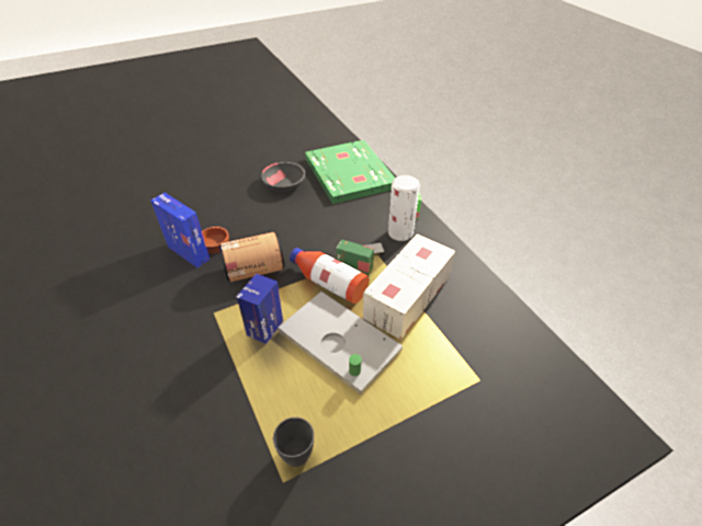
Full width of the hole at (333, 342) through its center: 4.2 cm
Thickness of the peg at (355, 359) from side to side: 2.0 cm
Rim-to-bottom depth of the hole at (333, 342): 0.9 cm
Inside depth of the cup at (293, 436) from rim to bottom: 5.0 cm
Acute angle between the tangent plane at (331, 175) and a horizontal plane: 0°
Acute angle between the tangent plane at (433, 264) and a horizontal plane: 1°
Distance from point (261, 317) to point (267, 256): 15.5 cm
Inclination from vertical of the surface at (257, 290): 90°
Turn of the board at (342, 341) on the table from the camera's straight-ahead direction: 49°
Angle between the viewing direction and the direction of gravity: 45°
